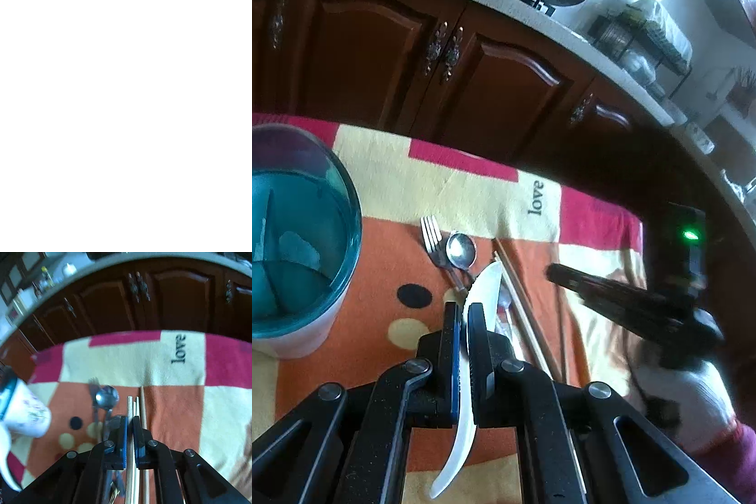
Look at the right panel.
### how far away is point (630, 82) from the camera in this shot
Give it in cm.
66.0 cm, roughly.

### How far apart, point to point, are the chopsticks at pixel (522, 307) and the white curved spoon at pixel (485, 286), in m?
Around 0.187 m.

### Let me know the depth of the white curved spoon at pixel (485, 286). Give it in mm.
Around 160 mm.

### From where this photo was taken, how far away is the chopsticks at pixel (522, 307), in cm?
Estimated at 33.8 cm.

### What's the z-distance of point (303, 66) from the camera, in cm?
Maybe 42.9 cm.

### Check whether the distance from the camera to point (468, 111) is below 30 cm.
No.

